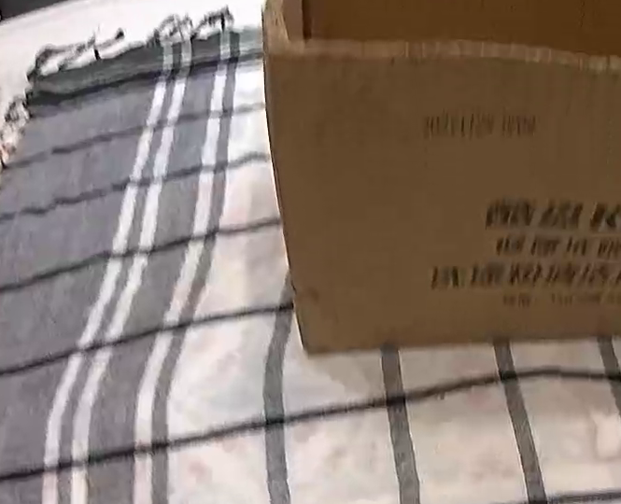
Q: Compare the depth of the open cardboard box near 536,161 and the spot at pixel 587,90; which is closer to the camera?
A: The spot at pixel 587,90.
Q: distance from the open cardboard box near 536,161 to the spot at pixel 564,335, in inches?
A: 4.4 in.
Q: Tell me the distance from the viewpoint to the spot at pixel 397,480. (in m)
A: 0.213 m.
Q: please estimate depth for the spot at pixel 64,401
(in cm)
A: 25.3 cm.
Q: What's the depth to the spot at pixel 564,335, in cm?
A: 24.2 cm.
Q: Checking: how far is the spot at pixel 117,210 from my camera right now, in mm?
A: 333 mm.
